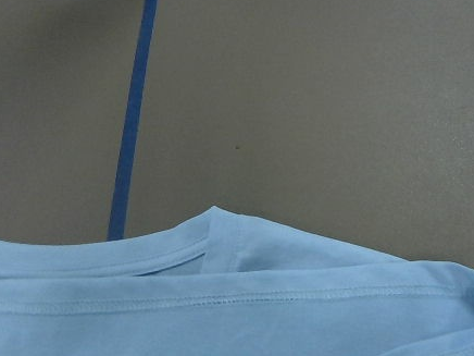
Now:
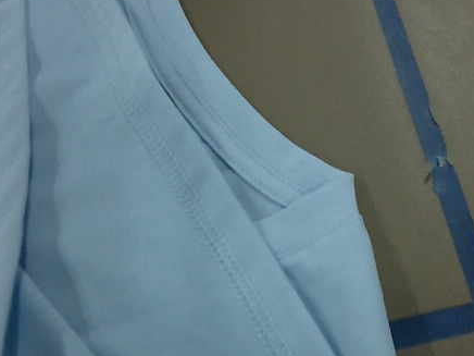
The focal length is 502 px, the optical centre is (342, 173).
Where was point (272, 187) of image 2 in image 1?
out of view
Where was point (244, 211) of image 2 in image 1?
out of view
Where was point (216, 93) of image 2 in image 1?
out of view
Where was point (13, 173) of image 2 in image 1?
out of view
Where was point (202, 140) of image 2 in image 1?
out of view
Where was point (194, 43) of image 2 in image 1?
out of view
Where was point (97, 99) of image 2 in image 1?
out of view
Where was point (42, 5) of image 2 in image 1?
out of view
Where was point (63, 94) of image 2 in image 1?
out of view
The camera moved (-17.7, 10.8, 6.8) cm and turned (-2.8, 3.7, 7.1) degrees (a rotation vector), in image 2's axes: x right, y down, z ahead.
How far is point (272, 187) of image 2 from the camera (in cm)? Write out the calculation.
Same point in image 1: out of view, so can't triangulate
Depth by eye ≈ 20.2 cm
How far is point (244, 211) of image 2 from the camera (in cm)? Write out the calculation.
Same point in image 1: out of view, so can't triangulate
Depth by eye ≈ 19.7 cm
